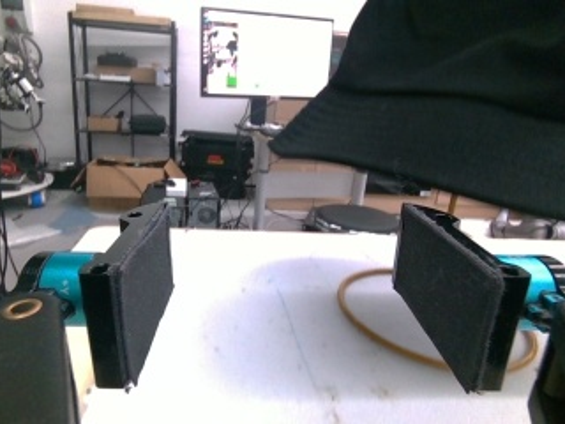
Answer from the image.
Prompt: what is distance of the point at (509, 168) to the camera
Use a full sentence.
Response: The distance from the camera to the point at (509, 168) is 192 mm.

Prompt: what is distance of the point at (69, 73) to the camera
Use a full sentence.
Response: The distance from the camera to the point at (69, 73) is 2701 mm.

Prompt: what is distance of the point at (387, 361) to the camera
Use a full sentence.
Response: The distance from the camera to the point at (387, 361) is 279 mm.

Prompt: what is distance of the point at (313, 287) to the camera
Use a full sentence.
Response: The distance from the camera to the point at (313, 287) is 374 mm.

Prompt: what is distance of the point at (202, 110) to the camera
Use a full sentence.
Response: The distance from the camera to the point at (202, 110) is 2971 mm.

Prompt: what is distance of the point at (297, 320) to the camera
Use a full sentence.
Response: The distance from the camera to the point at (297, 320) is 317 mm.

